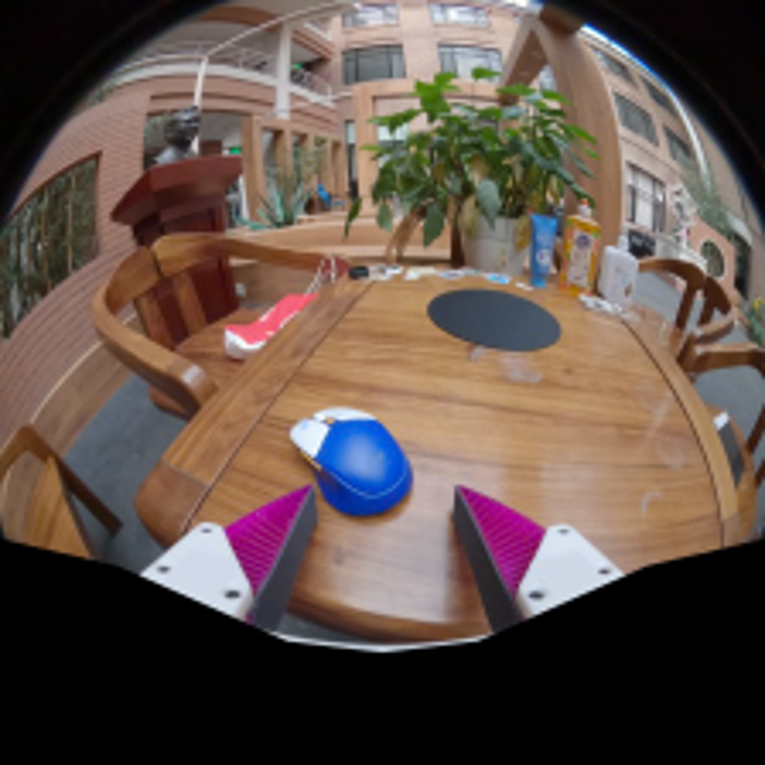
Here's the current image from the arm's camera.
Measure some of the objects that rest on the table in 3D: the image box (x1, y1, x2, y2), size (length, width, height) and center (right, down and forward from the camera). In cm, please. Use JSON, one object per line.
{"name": "blue and white mouse", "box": [290, 406, 413, 516], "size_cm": [9.4, 5.8, 3.7], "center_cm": [-2.4, 5.5, 21.2]}

